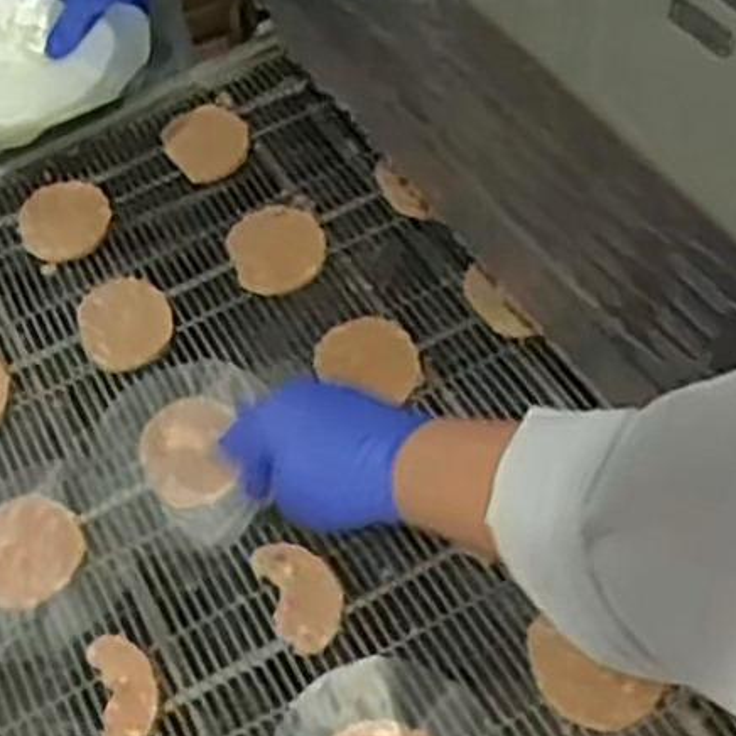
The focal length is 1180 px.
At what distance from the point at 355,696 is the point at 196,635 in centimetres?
10.0

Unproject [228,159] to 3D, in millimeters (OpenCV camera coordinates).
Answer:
(-100, -150, 845)

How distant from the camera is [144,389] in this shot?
744 millimetres

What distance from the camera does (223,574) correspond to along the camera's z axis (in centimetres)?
66.8

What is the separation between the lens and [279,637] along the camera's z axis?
0.646 m

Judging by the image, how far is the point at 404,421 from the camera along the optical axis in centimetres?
59.9

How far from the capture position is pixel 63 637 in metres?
0.650

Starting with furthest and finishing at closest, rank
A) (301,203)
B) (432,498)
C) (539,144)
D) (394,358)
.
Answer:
(301,203) > (394,358) > (539,144) > (432,498)

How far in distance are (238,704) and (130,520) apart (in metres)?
0.131

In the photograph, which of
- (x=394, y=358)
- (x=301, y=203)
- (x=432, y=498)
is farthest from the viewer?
(x=301, y=203)

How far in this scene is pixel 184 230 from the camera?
2.671 feet

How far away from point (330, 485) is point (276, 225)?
0.891ft

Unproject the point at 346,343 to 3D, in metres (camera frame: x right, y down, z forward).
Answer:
(-0.014, -0.015, 0.742)

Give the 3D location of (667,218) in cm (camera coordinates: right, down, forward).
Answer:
(13.2, -6.6, 53.4)

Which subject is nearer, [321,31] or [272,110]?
[321,31]

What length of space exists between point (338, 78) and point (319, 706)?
406 millimetres

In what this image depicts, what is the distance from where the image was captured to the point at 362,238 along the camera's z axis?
801 millimetres

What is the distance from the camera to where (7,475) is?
716 millimetres

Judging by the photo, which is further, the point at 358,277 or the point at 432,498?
the point at 358,277

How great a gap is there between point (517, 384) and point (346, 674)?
0.221 m

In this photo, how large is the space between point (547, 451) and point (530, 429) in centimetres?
1.6

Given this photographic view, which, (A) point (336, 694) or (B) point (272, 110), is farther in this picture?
(B) point (272, 110)

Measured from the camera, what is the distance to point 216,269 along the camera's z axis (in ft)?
2.611
